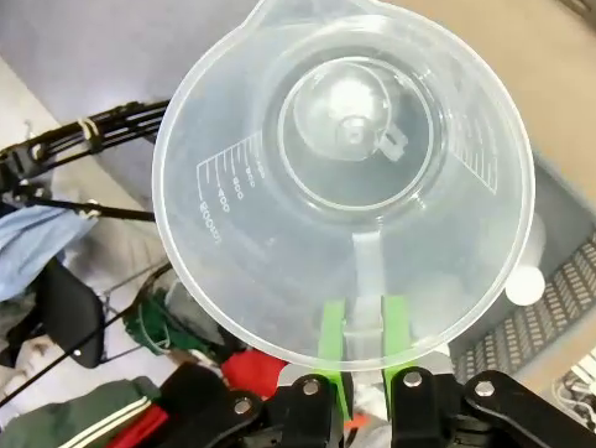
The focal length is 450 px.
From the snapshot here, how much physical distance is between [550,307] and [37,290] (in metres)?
1.866

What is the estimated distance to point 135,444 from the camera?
1131 mm

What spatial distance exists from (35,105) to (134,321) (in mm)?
1186

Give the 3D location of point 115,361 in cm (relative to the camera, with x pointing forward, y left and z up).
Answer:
(216.6, 96.5, -72.8)

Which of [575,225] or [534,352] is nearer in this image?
[534,352]

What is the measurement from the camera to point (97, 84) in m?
1.763

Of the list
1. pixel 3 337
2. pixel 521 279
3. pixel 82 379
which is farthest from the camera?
pixel 82 379

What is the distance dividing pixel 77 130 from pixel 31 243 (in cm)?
78.5

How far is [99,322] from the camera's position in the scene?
5.177 ft

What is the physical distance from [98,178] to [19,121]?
0.675 m

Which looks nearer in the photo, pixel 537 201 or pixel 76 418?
pixel 537 201

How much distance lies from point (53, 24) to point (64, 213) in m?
0.897

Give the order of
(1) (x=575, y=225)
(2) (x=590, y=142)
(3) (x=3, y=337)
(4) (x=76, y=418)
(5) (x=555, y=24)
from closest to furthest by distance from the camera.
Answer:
(5) (x=555, y=24) < (2) (x=590, y=142) < (1) (x=575, y=225) < (4) (x=76, y=418) < (3) (x=3, y=337)

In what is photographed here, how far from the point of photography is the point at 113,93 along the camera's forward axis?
174.4cm

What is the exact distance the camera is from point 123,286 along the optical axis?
188.1 cm

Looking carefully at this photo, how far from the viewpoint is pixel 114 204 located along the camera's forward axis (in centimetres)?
190.4

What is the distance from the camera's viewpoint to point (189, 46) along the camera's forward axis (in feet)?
5.102

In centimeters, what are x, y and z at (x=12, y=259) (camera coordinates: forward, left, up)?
(148.2, 109.5, -14.4)

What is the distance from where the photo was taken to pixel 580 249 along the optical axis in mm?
473

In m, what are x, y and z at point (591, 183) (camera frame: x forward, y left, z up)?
(0.456, -0.350, 0.045)

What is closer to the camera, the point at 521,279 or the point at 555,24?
the point at 521,279

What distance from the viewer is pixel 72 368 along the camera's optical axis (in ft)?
7.736

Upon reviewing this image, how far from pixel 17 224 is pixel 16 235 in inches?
1.72
